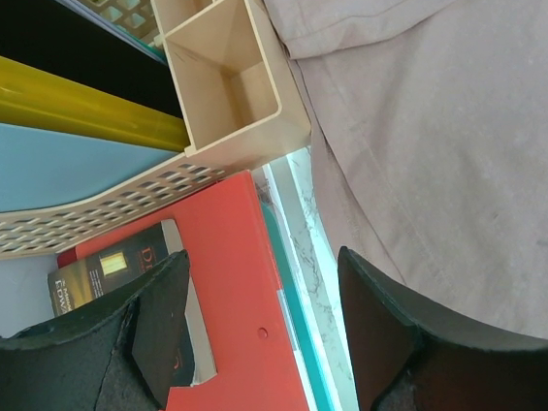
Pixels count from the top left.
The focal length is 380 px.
Query: Does the point at (169, 333) lie beyond 6 cm of the camera?
Result: Yes.
Query: More than 10 cm between the camera and the point at (536, 96)?
Result: Yes.
Query: Which has more distance from the camera: the point at (60, 42) or the point at (127, 162)?
Result: The point at (127, 162).
Query: The point at (168, 38) or the point at (127, 201), which one's closer?
Result: The point at (168, 38).
Query: Checking: how far is the point at (202, 100) from my camera right now? (Unit: centimetres) Round it.
Result: 27 cm.
